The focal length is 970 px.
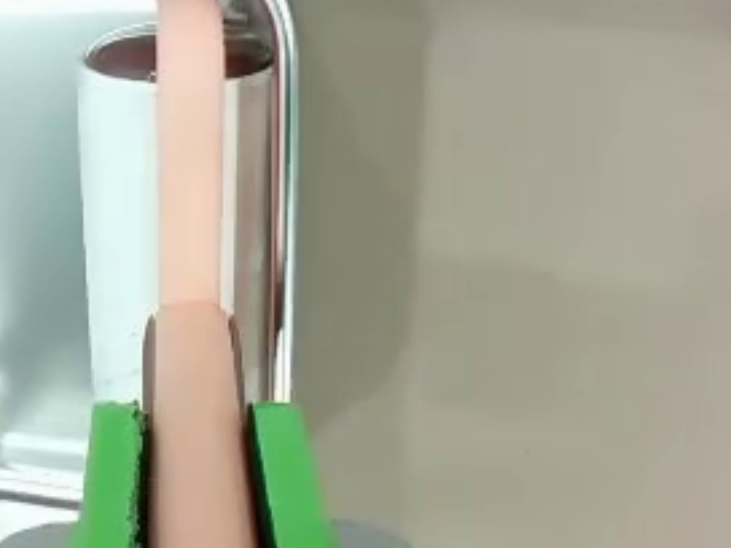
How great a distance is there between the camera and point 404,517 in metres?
0.282

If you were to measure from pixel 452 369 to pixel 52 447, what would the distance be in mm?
119

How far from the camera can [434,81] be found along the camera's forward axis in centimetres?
23.2

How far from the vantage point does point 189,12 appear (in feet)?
0.572

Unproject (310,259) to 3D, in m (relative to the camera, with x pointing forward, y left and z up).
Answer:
(0.251, 0.014, 0.004)

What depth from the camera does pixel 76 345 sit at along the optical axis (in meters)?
0.262

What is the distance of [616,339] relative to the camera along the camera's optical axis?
25.7cm

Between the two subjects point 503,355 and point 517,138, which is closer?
point 517,138

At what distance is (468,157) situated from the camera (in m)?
0.239

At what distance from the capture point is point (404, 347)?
10.24 inches

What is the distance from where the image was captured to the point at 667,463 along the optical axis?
27.2cm

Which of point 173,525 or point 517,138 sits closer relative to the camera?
point 173,525

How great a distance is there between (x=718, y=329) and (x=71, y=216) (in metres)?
0.176

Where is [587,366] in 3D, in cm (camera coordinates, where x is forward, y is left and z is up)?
(26.1, -6.0, -2.5)

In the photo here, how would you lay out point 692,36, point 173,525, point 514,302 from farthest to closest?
point 514,302, point 692,36, point 173,525

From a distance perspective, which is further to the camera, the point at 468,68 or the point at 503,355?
the point at 503,355

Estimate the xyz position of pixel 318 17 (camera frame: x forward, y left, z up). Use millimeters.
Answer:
(227, 10, 61)

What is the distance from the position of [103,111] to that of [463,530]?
0.545 feet

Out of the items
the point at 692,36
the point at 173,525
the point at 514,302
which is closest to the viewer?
the point at 173,525

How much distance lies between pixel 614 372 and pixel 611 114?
0.233 ft

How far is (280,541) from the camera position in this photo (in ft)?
0.399

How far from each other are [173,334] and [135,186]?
38 millimetres

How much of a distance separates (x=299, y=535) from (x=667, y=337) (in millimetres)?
162
